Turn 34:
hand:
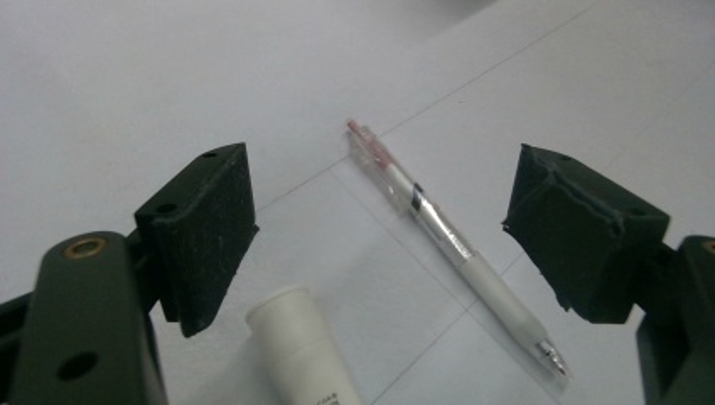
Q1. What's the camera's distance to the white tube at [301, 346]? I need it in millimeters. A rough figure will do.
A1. ~117 mm

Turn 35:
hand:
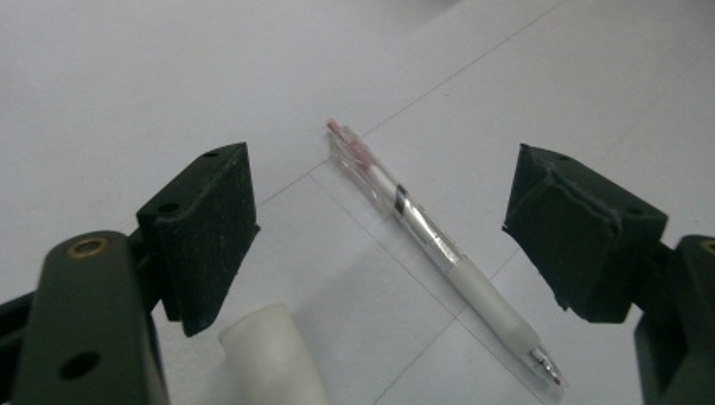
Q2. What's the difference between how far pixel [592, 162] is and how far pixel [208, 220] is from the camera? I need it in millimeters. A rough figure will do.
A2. ~101 mm

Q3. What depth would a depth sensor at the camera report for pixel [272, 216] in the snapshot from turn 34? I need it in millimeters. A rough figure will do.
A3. ~165 mm

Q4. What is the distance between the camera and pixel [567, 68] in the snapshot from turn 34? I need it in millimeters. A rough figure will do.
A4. ~241 mm

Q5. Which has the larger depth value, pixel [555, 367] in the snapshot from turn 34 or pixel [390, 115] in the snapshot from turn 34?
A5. pixel [390, 115] in the snapshot from turn 34

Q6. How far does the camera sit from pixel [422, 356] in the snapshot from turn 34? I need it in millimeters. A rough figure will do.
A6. ~136 mm

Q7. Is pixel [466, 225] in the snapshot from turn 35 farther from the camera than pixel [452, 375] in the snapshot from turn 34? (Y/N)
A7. Y

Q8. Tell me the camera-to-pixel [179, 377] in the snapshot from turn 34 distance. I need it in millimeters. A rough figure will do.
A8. ~127 mm

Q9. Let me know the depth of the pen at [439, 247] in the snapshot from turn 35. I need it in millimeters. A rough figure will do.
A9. ~152 mm

